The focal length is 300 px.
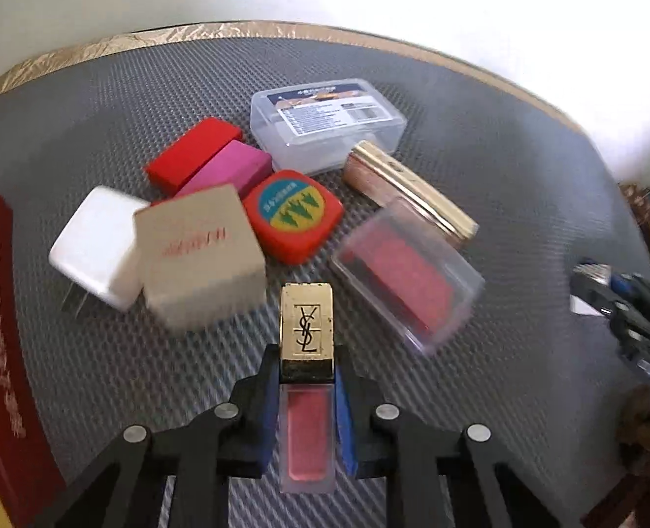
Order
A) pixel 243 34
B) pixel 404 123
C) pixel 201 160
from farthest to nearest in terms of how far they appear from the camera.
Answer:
pixel 243 34
pixel 404 123
pixel 201 160

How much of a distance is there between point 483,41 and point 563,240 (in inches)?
15.13

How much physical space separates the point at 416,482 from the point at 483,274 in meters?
0.157

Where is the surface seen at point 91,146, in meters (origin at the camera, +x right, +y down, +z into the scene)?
(-0.178, -0.093, 0.171)

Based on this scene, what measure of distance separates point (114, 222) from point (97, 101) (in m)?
0.193

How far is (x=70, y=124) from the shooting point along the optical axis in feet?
0.587

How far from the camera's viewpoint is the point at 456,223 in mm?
160

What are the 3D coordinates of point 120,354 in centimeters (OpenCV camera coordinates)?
(-9.8, 4.3, 11.8)

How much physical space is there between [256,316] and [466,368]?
116mm

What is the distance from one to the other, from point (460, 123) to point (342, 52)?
0.487 feet

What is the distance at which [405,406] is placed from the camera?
0.135 meters

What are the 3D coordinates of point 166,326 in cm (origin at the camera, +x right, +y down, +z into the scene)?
(-7.5, 3.0, 12.9)

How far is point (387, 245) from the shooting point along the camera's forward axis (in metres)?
0.149

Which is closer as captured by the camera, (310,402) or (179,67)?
(310,402)

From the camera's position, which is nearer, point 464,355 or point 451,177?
point 464,355

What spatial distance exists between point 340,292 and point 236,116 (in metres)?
0.152

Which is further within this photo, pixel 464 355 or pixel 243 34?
pixel 243 34

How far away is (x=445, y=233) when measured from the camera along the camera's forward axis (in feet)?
0.531

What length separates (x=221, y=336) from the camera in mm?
133

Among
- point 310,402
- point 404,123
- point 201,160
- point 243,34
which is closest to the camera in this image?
point 310,402

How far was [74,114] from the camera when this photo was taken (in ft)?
0.609

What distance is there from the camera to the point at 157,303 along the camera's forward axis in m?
0.100

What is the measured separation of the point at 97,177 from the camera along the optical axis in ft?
0.526
